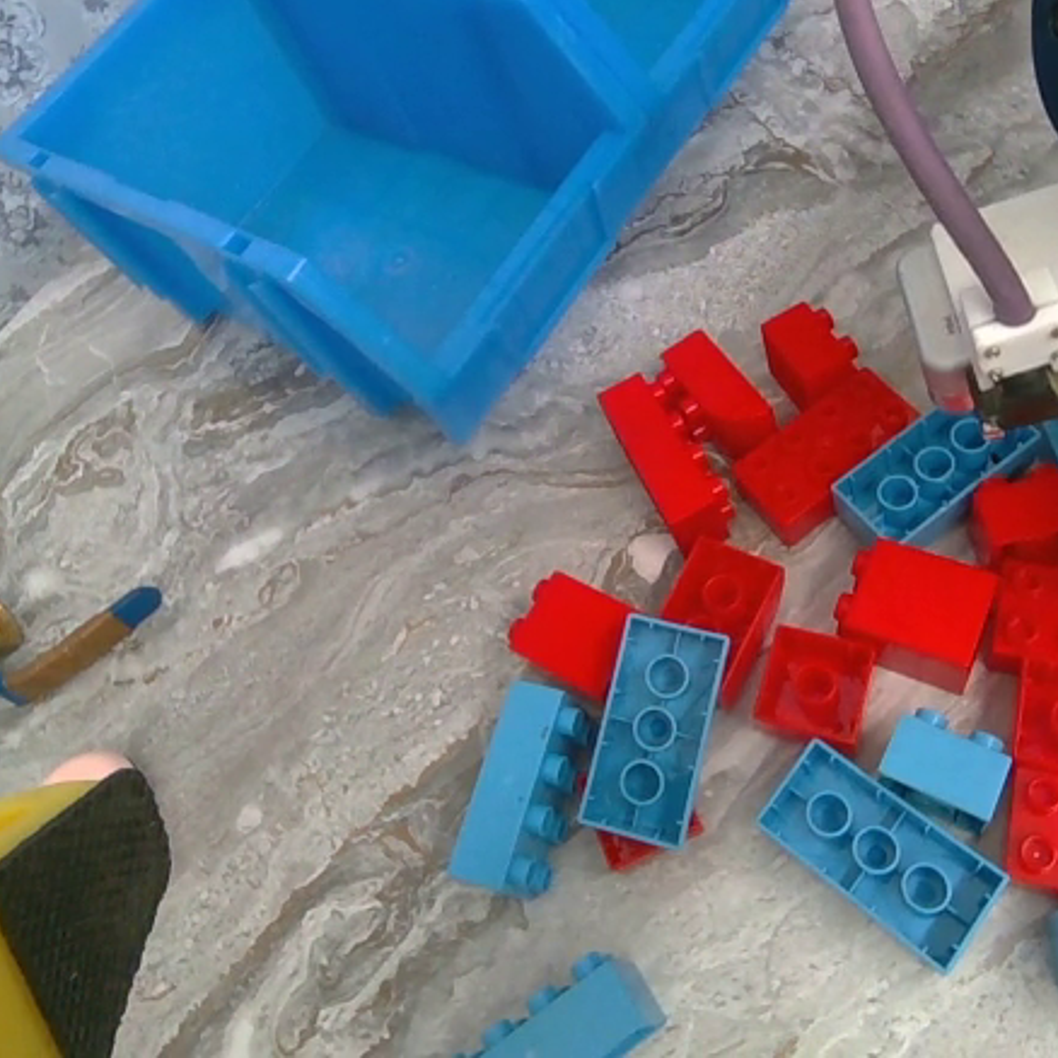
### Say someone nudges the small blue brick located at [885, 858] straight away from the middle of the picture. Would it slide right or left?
right

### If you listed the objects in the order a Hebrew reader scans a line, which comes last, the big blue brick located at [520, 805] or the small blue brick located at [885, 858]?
the big blue brick

